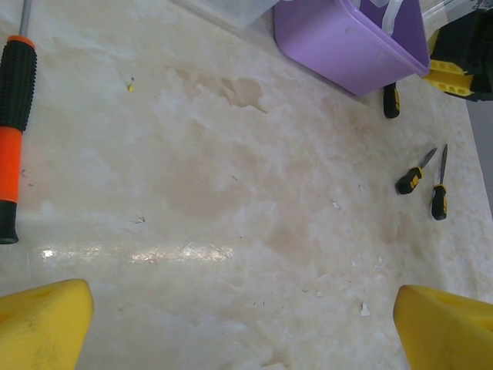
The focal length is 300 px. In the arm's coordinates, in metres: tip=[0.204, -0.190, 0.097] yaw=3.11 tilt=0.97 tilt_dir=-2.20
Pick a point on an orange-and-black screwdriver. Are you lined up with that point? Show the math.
Orange-and-black screwdriver: at (14, 131)
Where the gripper would land if lowered vertically: (140, 289)
Error right in the picture ≈ -0.067 m
Error up in the picture ≈ 0.066 m
Picture right, in the arm's axes = (cos(yaw), sin(yaw)) = (cos(3.11), sin(3.11)) = (-1.000, 0.032)
Picture up, in the arm's axes = (-sin(yaw), cos(yaw)) = (-0.032, -1.000)
Move = error right × picture right + error up × picture up = -0.067 × (-1.000, 0.032) + 0.066 × (-0.032, -1.000) = (0.065, -0.068) m
New position = tip + move = (0.204, -0.190) + (0.065, -0.068) = (0.269, -0.258) m
Length of the move = √(0.065² + (-0.068)²) = 0.094 m
Lined up (within 0.02 m)? 0.094 ≥ 0.02, so no
